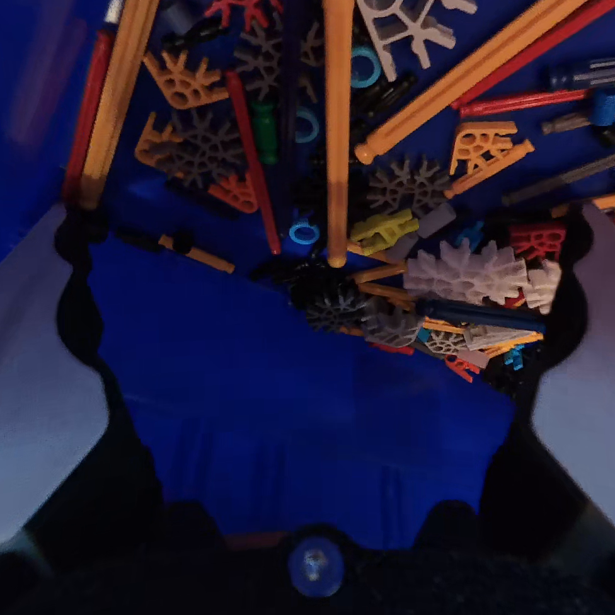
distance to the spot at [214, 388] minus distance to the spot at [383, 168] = 2.2 cm.
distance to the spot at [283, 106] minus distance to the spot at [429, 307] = -5.0 cm.
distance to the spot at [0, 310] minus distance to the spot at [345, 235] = -4.3 cm.
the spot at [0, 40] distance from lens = 7.8 cm.
